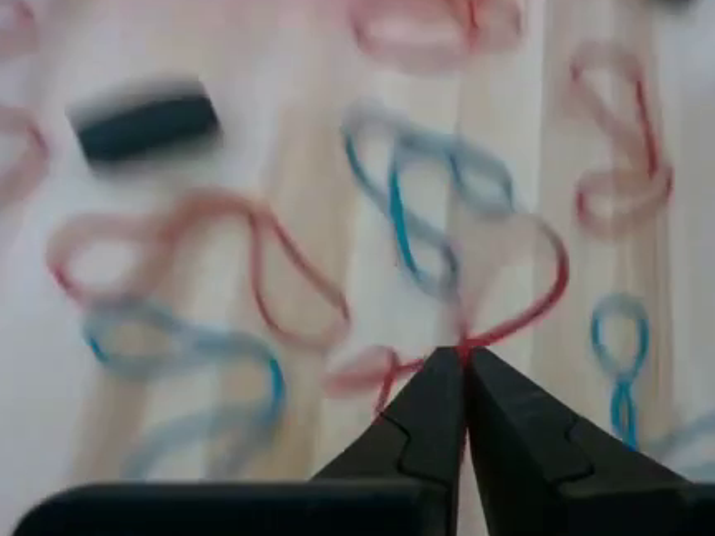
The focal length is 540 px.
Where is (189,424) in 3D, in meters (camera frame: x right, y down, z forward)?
(-0.065, 0.061, 0.216)

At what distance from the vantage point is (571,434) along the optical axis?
0.066 meters

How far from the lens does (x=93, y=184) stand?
0.238 m

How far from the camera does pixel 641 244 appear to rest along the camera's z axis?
26.7 centimetres

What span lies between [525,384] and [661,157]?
0.852 feet

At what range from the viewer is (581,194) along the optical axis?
27.0cm

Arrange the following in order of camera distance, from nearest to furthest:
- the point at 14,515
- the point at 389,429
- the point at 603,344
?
the point at 389,429 → the point at 14,515 → the point at 603,344

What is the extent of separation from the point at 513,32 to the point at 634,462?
28.8cm

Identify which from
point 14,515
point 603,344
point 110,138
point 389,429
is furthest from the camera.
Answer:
point 603,344

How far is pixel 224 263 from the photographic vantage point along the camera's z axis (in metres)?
0.235

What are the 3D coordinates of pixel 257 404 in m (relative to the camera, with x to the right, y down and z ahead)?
(-0.040, 0.055, 0.221)

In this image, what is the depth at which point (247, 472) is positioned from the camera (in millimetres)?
213

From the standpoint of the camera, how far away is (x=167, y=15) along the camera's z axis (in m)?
0.267

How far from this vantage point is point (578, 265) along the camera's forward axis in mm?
258

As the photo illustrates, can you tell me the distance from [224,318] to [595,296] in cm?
17.4

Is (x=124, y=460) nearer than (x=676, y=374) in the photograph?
Yes

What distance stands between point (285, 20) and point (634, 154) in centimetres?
19.9

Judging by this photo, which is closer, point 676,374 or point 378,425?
point 378,425

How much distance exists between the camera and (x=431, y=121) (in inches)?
10.65

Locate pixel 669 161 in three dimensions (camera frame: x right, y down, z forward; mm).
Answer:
(176, -61, 285)

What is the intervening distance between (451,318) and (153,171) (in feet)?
0.479

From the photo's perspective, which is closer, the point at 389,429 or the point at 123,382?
the point at 389,429

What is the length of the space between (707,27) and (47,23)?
37.0cm
